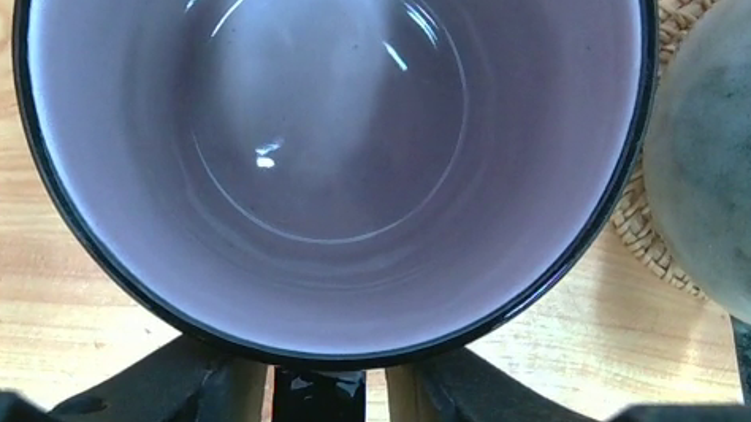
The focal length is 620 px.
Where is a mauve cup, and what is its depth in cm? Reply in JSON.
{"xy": [335, 89], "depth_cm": 14.4}
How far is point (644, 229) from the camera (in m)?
0.178
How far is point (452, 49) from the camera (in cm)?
13.6
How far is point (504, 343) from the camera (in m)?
0.185
